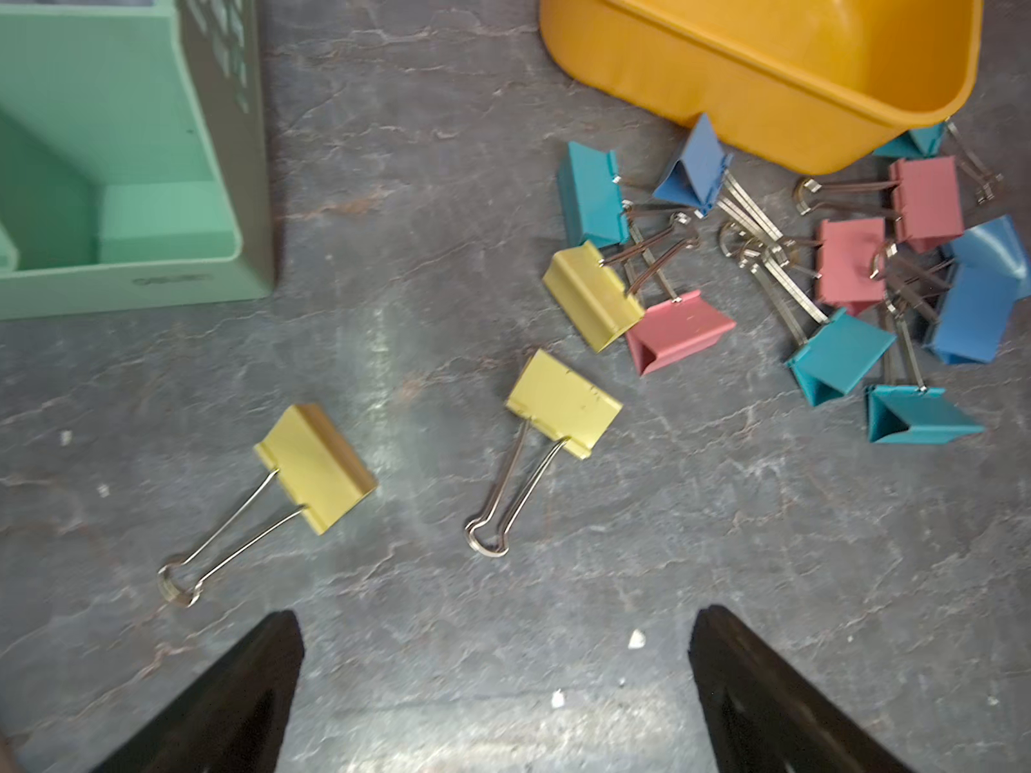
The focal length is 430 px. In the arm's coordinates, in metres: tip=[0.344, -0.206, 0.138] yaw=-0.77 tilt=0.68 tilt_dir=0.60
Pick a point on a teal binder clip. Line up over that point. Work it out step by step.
Teal binder clip: at (915, 417)
Spot straight below the gripper: (457, 540)
Error right in the picture ~ 0.266 m
Error up in the picture ~ 0.059 m
Picture right, in the arm's axes = (cos(yaw), sin(yaw)) = (cos(-0.77), sin(-0.77)) = (0.718, -0.696)
Picture up, in the arm's axes = (-sin(yaw), cos(yaw)) = (0.696, 0.718)
Move = error right * picture right + error up * picture up = 0.266 * (0.718, -0.696) + 0.059 * (0.696, 0.718) = (0.232, -0.143) m
Target = tip + move = (0.344, -0.206) + (0.232, -0.143) = (0.576, -0.349) m
Length of the move = sqrt(0.232**2 + (-0.143)**2) = 0.273 m
Already lined up (within 0.02 m)? 0.273 >= 0.02, so no
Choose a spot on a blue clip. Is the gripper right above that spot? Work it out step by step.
Blue clip: at (588, 186)
Spot straight below the gripper: (457, 540)
Error right in the picture ~ 0.068 m
Error up in the picture ~ 0.176 m
Picture right, in the arm's axes = (cos(yaw), sin(yaw)) = (cos(-0.77), sin(-0.77)) = (0.718, -0.696)
Picture up, in the arm's axes = (-sin(yaw), cos(yaw)) = (0.696, 0.718)
Move = error right * picture right + error up * picture up = 0.068 * (0.718, -0.696) + 0.176 * (0.696, 0.718) = (0.171, 0.079) m
Target = tip + move = (0.344, -0.206) + (0.171, 0.079) = (0.515, -0.127) m
Length of the move = sqrt(0.171**2 + 0.079**2) = 0.188 m
Lined up (within 0.02 m)? 0.188 >= 0.02, so no
